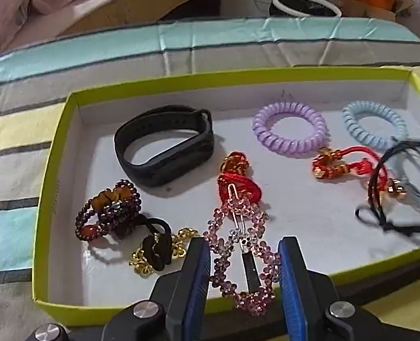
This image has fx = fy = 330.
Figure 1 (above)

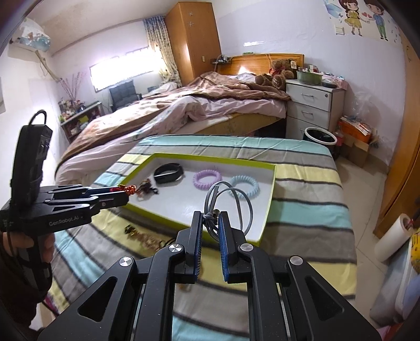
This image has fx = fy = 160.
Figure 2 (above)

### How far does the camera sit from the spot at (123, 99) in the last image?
~219.3 centimetres

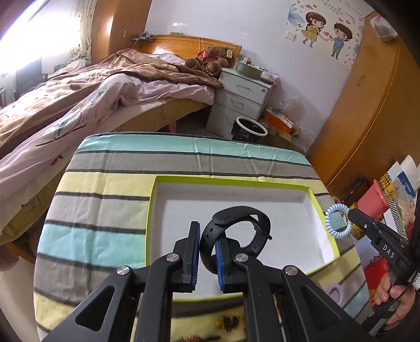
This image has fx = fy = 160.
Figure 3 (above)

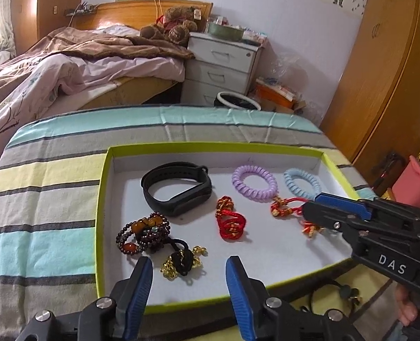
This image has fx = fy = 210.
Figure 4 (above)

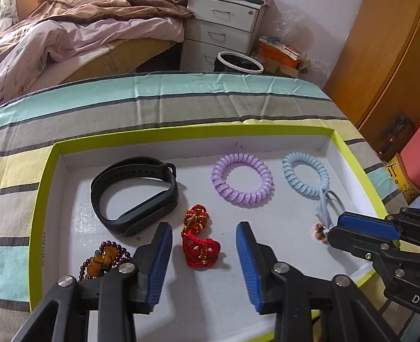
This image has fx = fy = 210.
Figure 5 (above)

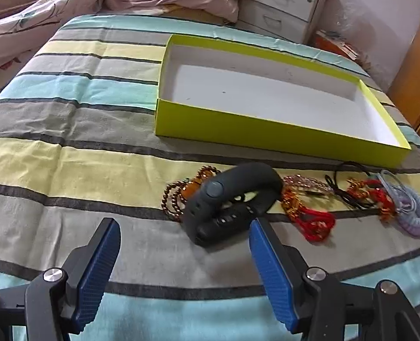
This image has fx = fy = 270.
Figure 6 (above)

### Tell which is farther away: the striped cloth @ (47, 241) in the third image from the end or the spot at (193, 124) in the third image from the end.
the spot at (193, 124) in the third image from the end

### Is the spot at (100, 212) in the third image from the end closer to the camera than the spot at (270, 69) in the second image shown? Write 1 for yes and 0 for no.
1

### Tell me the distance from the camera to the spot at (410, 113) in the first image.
~24.6 centimetres

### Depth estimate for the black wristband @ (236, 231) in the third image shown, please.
~21.0 centimetres

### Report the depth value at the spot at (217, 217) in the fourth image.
~18.2 centimetres

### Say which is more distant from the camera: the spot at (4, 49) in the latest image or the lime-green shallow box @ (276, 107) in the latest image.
the spot at (4, 49) in the latest image

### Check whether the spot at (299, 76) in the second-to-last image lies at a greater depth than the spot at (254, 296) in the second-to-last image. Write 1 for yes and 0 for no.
1

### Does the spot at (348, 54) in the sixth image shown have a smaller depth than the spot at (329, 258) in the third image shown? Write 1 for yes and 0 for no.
0

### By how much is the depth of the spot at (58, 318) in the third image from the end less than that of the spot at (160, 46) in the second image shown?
201.5 centimetres

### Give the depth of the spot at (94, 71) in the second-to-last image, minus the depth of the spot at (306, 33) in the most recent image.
-53.0 centimetres

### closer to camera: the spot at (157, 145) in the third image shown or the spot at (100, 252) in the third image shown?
the spot at (100, 252) in the third image shown

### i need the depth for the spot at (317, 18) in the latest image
~121.8 centimetres

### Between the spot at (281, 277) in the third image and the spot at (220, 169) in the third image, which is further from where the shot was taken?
the spot at (220, 169) in the third image

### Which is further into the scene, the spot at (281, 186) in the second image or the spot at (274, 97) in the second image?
the spot at (274, 97) in the second image

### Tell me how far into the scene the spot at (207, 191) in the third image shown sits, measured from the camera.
~23.4 centimetres

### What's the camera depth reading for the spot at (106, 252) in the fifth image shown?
~10.1 centimetres

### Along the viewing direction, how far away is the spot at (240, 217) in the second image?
~22.8 centimetres

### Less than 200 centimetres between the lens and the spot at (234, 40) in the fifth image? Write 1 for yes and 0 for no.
1

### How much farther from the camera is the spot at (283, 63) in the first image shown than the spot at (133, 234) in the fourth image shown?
13.7 centimetres

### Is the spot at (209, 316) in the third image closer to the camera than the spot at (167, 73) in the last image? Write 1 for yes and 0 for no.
1

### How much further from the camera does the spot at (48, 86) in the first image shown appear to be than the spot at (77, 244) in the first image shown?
~9.8 centimetres

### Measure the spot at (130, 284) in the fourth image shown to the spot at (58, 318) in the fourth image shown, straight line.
~3.7 centimetres

